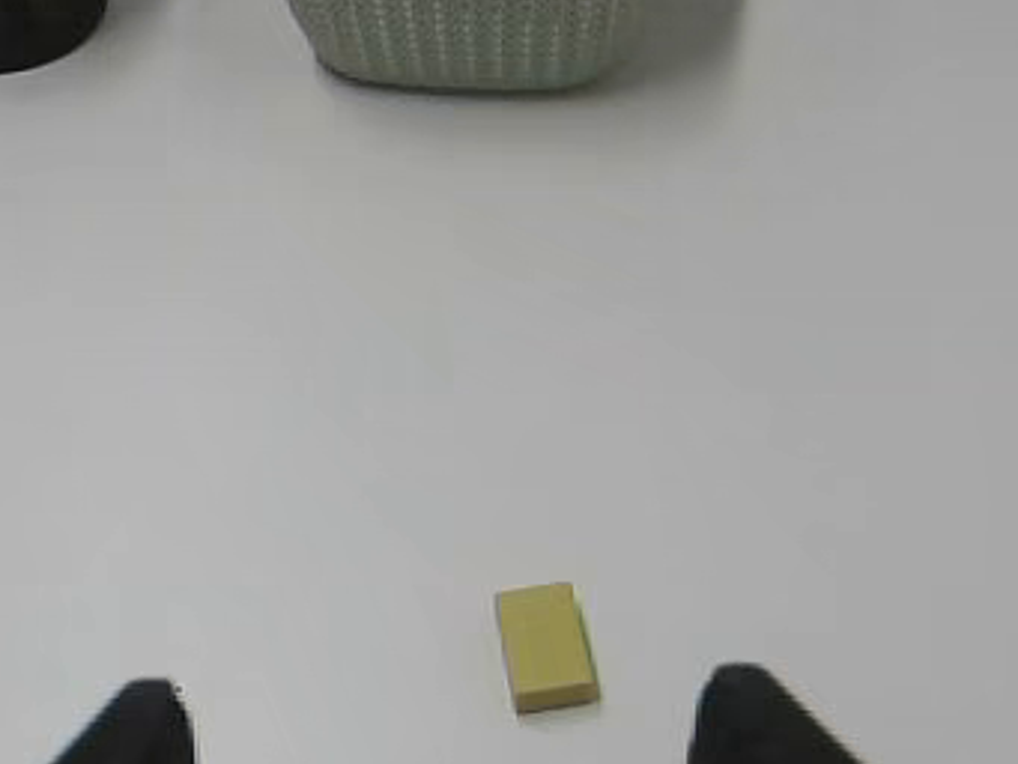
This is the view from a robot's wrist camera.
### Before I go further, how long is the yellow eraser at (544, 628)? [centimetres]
3.1cm

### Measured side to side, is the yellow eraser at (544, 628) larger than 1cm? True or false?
true

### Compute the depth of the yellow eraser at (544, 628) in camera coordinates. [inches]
14.8in

